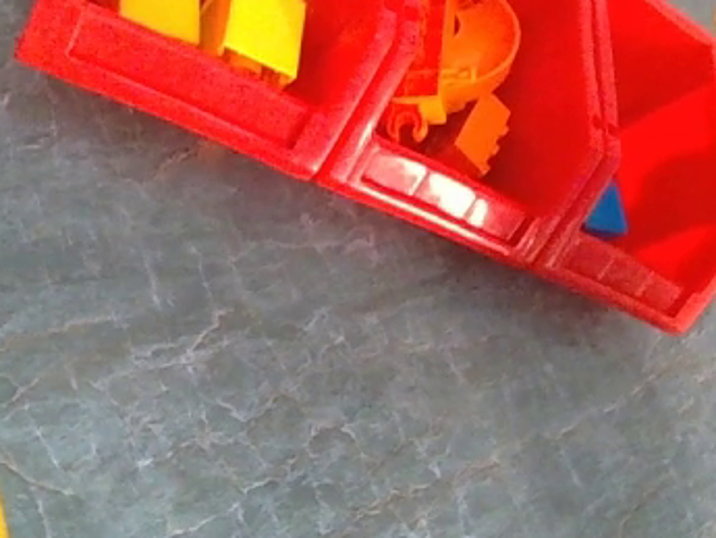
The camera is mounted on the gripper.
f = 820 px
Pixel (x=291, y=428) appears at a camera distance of thirty-two centimetres.
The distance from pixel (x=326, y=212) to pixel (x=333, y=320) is five centimetres.
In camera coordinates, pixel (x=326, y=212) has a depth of thirty-seven centimetres.
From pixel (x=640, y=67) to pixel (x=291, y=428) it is thirty-two centimetres.
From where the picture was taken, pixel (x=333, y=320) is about thirty-five centimetres away.
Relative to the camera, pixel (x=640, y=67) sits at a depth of forty-nine centimetres.
